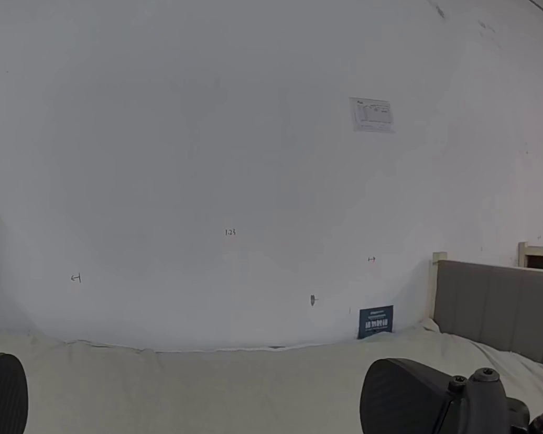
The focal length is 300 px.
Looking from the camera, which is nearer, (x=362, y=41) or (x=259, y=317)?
(x=259, y=317)

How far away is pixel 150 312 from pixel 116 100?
35.74 inches

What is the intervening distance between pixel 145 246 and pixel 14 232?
0.640m

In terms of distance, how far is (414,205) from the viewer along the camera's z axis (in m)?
1.333

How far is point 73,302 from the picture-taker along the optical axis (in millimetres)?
1014

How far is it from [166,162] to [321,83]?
775 mm

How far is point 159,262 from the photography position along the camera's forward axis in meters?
1.097

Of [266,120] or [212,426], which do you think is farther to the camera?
[266,120]

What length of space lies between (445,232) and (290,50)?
113.6 centimetres

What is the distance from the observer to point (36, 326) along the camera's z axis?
968 millimetres

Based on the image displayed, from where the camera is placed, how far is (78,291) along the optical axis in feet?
3.352

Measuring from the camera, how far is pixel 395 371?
0.082 metres

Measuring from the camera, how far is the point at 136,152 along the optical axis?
1.098 m

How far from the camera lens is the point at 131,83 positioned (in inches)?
43.32

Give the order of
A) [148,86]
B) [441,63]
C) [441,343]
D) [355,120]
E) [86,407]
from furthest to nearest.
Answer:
[441,63] → [355,120] → [148,86] → [441,343] → [86,407]

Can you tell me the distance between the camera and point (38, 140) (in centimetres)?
100.6

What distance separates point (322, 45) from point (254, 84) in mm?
418

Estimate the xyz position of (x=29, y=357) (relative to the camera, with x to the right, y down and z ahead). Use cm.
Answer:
(-77.8, 49.5, 69.3)

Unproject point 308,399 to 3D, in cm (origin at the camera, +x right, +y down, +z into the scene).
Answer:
(12.6, 49.1, 72.5)

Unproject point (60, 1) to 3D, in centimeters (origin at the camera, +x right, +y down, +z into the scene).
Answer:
(-104.4, -118.5, 102.6)

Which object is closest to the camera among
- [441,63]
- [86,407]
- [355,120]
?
[86,407]

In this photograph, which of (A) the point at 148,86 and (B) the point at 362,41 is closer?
(A) the point at 148,86

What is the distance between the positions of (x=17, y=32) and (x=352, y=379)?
217.3cm
